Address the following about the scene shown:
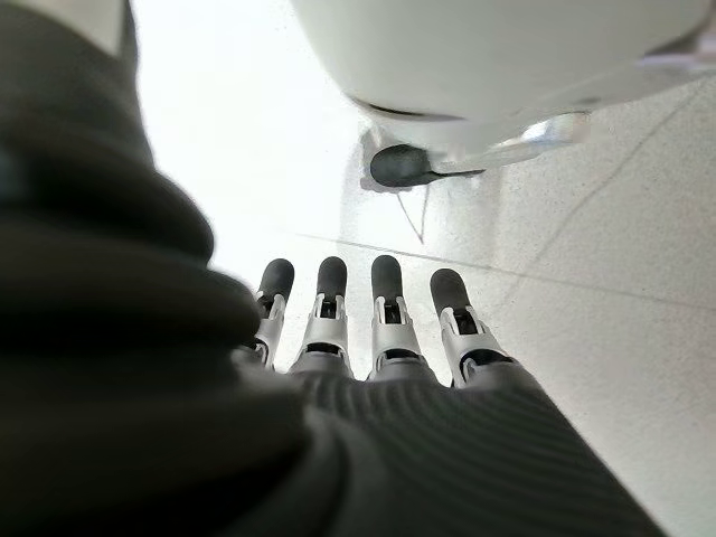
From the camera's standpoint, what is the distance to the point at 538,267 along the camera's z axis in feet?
1.639

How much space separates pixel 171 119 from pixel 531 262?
61.4 cm

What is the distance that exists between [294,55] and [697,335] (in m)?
0.751

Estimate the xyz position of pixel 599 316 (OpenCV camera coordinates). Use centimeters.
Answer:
(40.3, 6.7, 49.7)

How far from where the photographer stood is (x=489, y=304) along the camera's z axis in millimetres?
503

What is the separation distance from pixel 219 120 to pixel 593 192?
0.578 meters

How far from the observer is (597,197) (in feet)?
1.565

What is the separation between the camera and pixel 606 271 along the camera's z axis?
0.491 m

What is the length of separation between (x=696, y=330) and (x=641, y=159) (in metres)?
0.275

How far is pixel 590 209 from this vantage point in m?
0.481

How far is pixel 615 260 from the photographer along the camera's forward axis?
487 mm

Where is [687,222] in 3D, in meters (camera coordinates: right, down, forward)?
(0.514, -0.071, 0.468)

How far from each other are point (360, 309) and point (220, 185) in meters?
0.314

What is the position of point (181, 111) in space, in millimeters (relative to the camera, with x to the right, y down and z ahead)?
(-244, -263, 544)

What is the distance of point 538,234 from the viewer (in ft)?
1.618

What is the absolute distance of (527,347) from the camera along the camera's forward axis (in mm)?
504

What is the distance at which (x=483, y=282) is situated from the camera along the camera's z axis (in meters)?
0.501

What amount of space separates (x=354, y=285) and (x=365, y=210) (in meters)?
0.126
